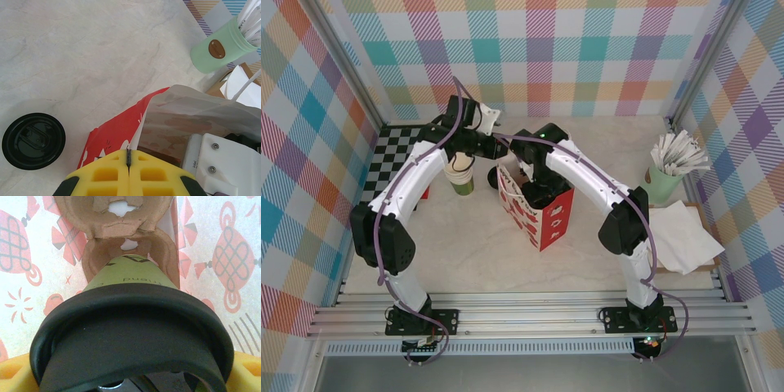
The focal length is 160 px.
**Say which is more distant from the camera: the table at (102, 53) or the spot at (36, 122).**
The table at (102, 53)

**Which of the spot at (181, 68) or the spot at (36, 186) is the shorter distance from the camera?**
The spot at (36, 186)

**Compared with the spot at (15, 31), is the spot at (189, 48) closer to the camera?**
Nope

